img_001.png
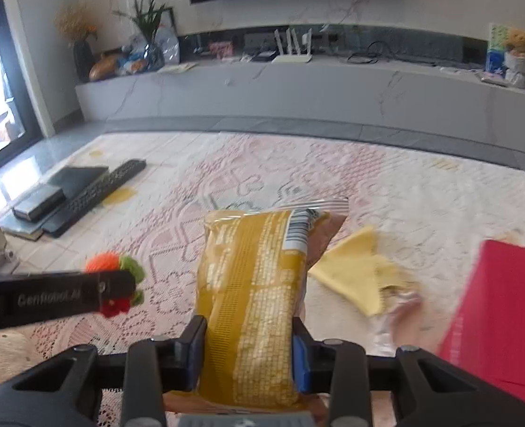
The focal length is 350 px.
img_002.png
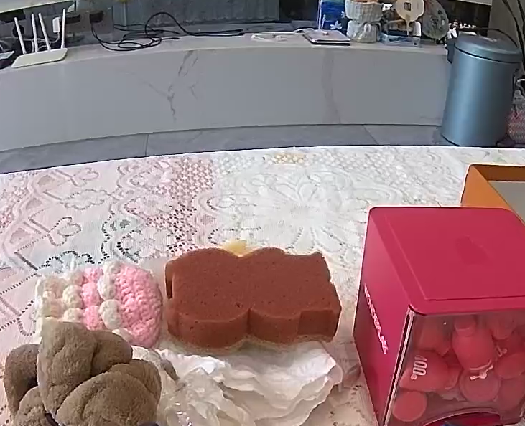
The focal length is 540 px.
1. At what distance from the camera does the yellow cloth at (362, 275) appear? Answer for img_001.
0.31 m.
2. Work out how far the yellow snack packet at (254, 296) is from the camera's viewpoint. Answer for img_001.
0.12 m.
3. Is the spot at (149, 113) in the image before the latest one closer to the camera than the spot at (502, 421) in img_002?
No.
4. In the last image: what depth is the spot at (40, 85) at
1.68 m.
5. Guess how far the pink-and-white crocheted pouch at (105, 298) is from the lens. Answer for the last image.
0.34 m.
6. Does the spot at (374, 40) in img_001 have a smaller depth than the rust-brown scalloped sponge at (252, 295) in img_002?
No.
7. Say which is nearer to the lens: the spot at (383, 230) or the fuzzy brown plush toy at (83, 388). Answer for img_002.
The fuzzy brown plush toy at (83, 388).
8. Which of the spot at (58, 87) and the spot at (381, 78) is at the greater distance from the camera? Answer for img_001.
The spot at (58, 87).
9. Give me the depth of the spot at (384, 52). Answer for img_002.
1.79 m.
